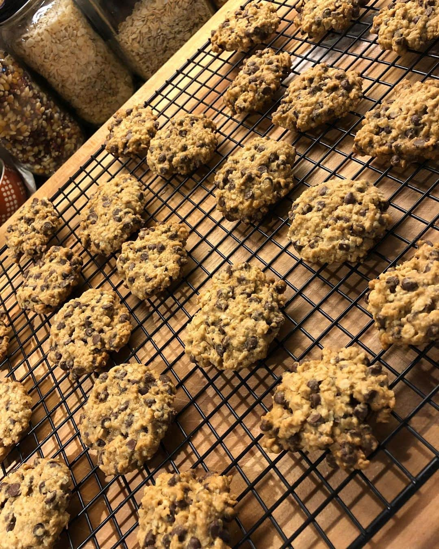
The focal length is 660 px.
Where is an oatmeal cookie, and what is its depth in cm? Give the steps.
Location: (329, 407)
Endpoints: (261, 442), (387, 377)
Size in pixels = sqrt((387 - 261)**2 + (442 - 377)**2) = 142 px
Physical size ~ 6.7 cm
Distance from the camera = focal length * physical size / size in pixels = 660 * 6.7 / 142 = 31.1 cm
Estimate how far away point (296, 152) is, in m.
0.414
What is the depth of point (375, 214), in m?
0.346
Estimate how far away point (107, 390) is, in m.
0.376
